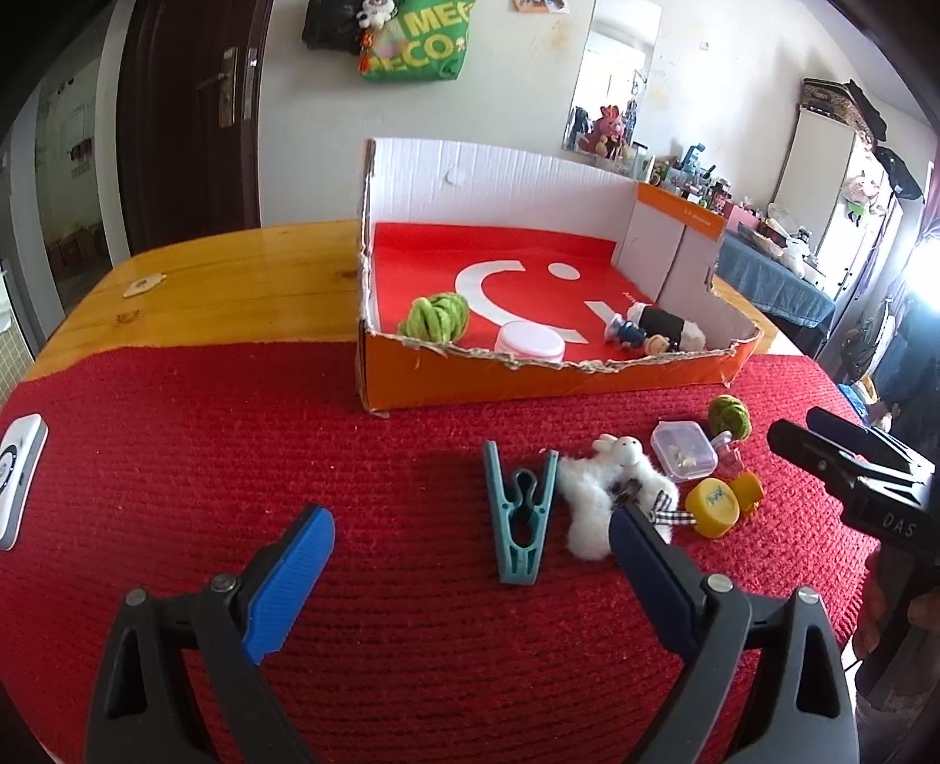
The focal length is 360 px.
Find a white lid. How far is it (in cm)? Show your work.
Location: (529, 344)
Edges: (497, 334), (565, 347)
Apparent size = √((565 − 497)² + (347 − 334)²) = 69 px
Actual size ≈ 3.9 cm
Distance from the camera = focal length × actual size / apparent size = 360 × 3.9 / 69 = 20.3 cm
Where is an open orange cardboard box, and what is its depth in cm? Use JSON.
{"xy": [529, 382], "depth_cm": 16.7}
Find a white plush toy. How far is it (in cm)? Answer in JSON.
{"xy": [594, 500], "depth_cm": 13.5}
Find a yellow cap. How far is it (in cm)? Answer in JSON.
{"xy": [714, 506], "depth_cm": 14.0}
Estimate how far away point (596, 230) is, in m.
0.334
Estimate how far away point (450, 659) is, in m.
0.098
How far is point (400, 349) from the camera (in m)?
0.138
